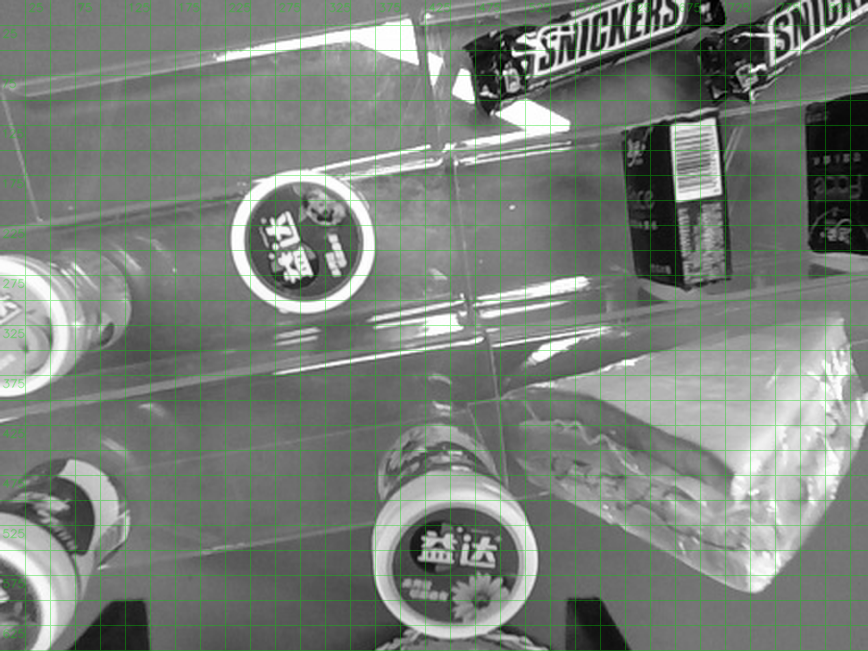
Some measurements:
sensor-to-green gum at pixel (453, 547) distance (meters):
0.235
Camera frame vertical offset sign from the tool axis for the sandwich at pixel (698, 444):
up
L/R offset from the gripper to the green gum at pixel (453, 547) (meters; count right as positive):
0.024
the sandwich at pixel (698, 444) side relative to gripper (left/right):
right
